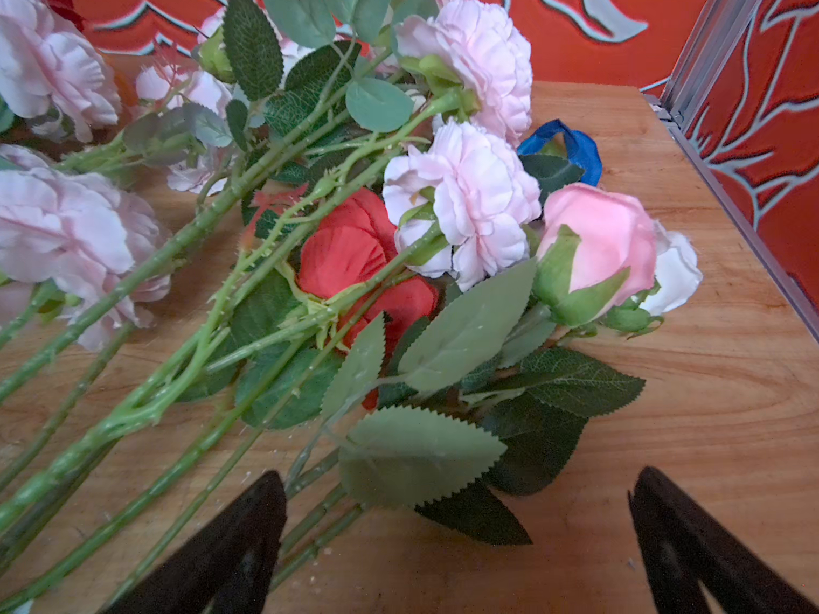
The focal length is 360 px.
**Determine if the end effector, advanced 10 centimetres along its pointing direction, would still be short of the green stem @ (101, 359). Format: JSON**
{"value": false}

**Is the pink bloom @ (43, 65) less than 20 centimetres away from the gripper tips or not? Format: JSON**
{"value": false}

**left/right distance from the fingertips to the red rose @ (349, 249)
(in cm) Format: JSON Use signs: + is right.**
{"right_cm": -5.0}

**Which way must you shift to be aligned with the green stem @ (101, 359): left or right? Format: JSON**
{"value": "left"}

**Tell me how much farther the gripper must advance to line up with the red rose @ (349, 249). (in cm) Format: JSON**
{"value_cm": 9.8}

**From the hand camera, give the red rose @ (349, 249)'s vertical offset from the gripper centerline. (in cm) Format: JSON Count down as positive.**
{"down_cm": -2.3}

